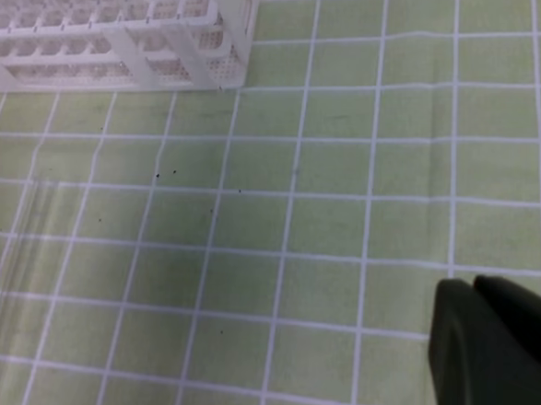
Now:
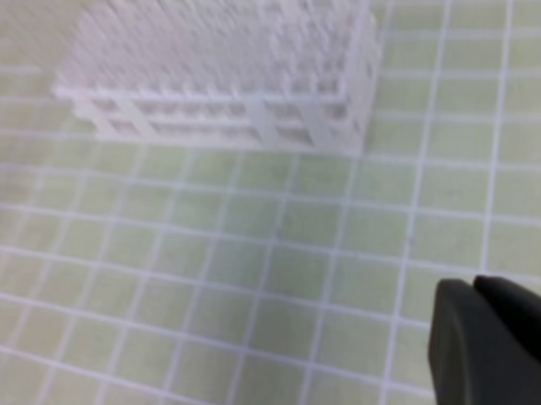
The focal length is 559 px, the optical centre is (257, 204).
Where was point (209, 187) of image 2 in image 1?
[80, 134]
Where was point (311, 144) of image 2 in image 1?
[188, 77]
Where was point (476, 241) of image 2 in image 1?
[363, 166]
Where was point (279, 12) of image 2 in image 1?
out of view
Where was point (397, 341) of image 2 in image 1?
[286, 277]
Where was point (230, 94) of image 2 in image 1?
[88, 21]
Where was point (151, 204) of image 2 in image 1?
[15, 158]
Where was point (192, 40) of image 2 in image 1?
out of view
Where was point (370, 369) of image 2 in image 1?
[259, 310]
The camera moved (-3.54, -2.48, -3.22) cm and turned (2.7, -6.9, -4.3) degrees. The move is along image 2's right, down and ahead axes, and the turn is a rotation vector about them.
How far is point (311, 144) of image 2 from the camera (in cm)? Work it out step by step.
In image 1: (188, 77)
Lens distortion: small
With the camera's turn undone = (188, 77) rotated by (-2.7, 6.9, 4.3) degrees = (265, 103)
Disparity in x = 265 - 311 = -46 px
Pixels from centre = 265 - 257 = 8 px
Depth = (focal length * move right - pixels from centre * move ahead) / disparity = (559 * (-3.54) - 8 * (-3.22)) / (-46) = (-1978.86 - (-25.76)) / (-46) = -1953.1 / (-46) = 42.5 cm
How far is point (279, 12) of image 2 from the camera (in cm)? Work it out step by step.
In image 1: out of view, so can't triangulate
Depth by eye ≈ 42.9 cm
